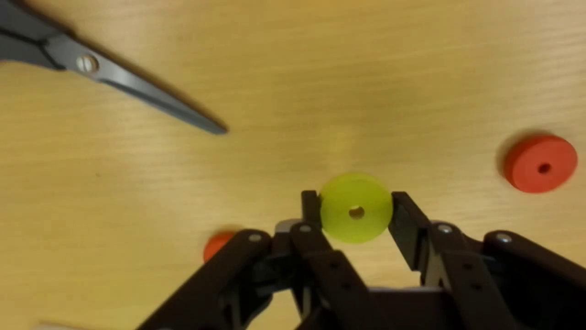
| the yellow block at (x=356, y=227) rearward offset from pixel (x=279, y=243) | 2 inches |
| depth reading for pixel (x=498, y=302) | 3 inches |
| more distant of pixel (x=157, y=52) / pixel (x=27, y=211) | Pixel (x=27, y=211) |
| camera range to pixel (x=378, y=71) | 7 inches |
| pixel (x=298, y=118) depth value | 8 inches |
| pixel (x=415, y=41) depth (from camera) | 7 inches |
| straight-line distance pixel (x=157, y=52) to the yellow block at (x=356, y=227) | 6 inches |
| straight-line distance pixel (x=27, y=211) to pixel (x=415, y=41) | 11 inches |
